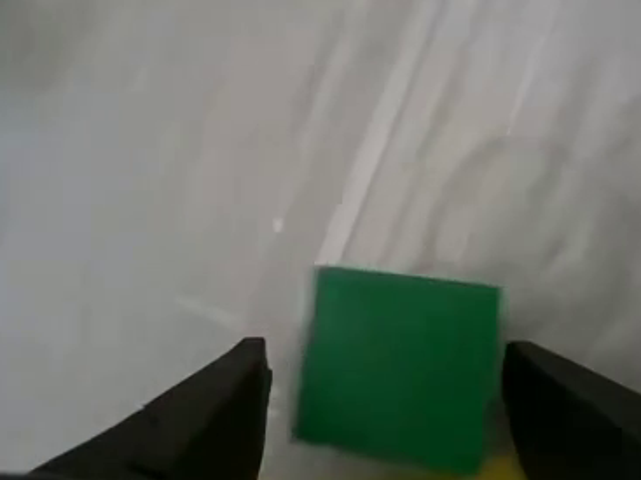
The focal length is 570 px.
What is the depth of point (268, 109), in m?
0.132
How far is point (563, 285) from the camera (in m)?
0.116
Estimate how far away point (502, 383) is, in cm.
10.7
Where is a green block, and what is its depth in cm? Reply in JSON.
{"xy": [402, 362], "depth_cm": 8.9}
